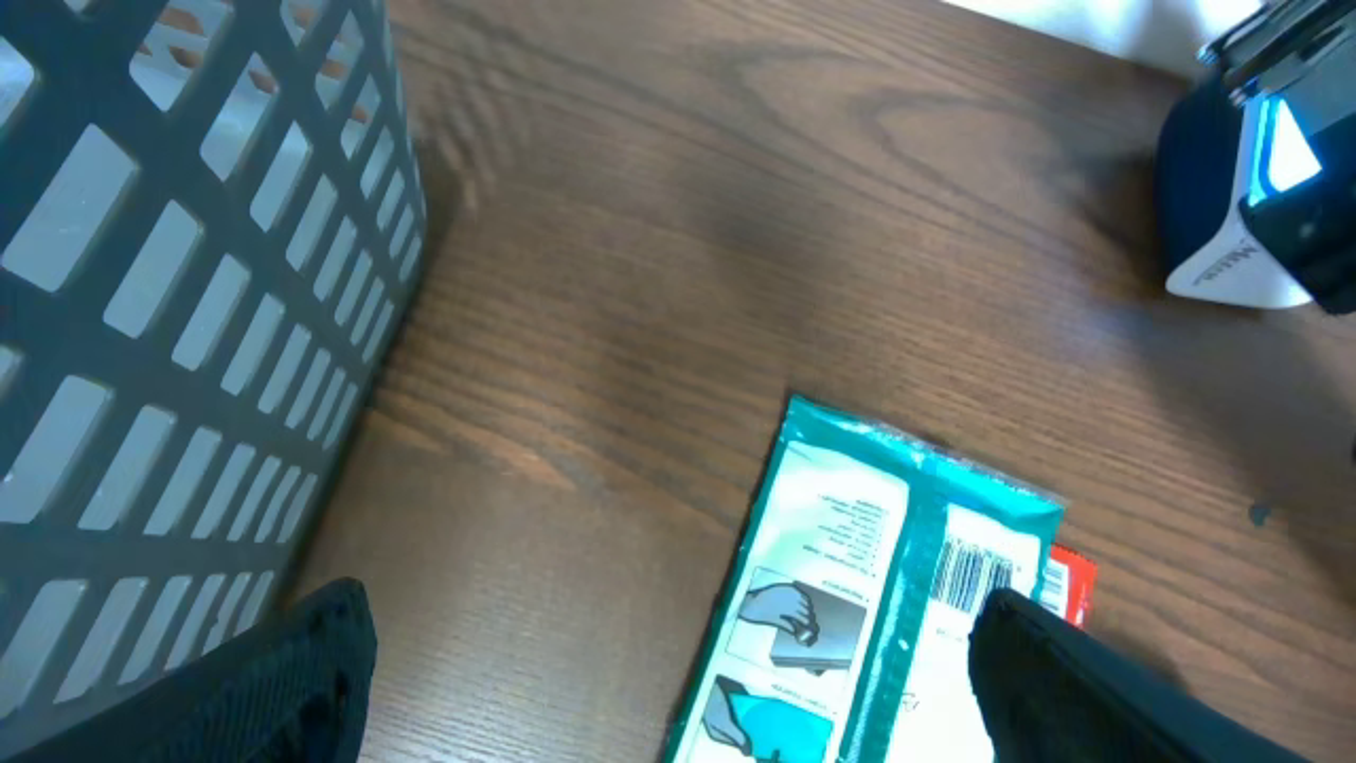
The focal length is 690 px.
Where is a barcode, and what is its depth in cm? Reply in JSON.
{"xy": [971, 569], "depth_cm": 30.7}
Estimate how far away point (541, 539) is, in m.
0.303
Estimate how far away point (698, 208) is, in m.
0.360
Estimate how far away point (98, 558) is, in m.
0.140
